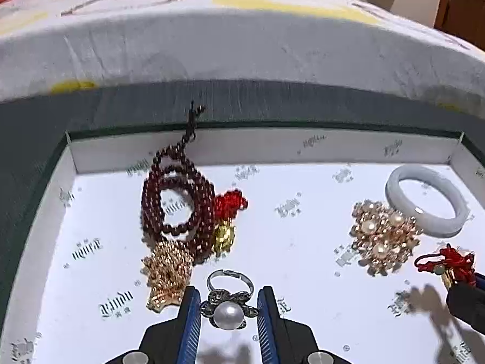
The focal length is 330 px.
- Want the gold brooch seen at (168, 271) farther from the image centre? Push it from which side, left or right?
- right
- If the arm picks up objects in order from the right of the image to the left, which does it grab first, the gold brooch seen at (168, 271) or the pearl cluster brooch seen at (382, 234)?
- the pearl cluster brooch
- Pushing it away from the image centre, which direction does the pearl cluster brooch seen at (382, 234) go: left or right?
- right
